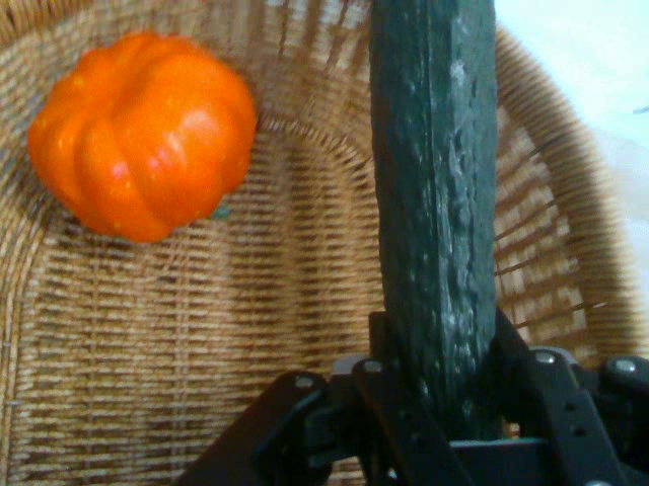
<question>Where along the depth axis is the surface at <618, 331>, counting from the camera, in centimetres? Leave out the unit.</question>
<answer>21.3</answer>
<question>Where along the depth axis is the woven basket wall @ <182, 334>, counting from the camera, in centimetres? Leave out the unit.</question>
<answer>24.9</answer>
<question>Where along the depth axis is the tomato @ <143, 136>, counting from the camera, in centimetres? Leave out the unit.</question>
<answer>20.8</answer>
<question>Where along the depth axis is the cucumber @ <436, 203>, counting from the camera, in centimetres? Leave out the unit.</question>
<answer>14.4</answer>
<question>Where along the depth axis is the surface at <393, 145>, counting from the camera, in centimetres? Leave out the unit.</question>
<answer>14.8</answer>
